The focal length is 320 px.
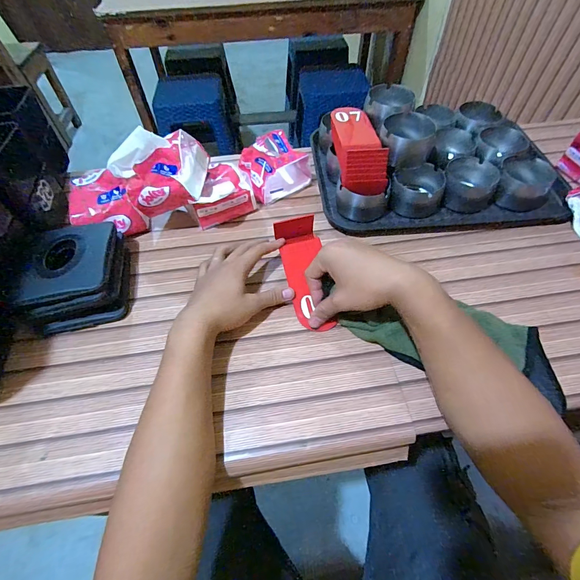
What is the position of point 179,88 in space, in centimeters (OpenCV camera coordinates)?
(-47.3, -86.3, 138.8)

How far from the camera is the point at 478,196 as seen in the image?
0.512m

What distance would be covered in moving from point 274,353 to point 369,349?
115mm

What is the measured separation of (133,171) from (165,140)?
62 millimetres

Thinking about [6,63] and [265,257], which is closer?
[265,257]

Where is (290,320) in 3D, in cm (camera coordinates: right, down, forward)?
(0.0, 4.0, 42.1)

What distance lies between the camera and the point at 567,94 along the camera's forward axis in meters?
0.744

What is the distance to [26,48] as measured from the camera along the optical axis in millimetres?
1705

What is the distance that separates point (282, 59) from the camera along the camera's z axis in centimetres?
239.8

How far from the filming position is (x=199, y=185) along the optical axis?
1.521ft

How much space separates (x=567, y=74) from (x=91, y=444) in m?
1.140

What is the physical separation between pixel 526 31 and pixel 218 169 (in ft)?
2.978

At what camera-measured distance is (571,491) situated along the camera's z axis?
261 mm

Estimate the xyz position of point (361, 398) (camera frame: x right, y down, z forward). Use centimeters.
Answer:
(7.9, 12.1, 36.0)

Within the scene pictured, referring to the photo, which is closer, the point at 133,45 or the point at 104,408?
the point at 104,408

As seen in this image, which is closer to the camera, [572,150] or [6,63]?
[572,150]

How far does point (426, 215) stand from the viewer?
520mm

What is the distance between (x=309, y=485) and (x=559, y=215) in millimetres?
883

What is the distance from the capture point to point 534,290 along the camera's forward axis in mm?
447

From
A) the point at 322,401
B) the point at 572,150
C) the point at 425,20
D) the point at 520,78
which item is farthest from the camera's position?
the point at 425,20

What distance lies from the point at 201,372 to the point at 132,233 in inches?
11.65

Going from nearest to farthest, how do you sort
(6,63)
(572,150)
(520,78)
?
1. (572,150)
2. (520,78)
3. (6,63)

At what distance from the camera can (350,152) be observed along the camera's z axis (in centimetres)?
46.2
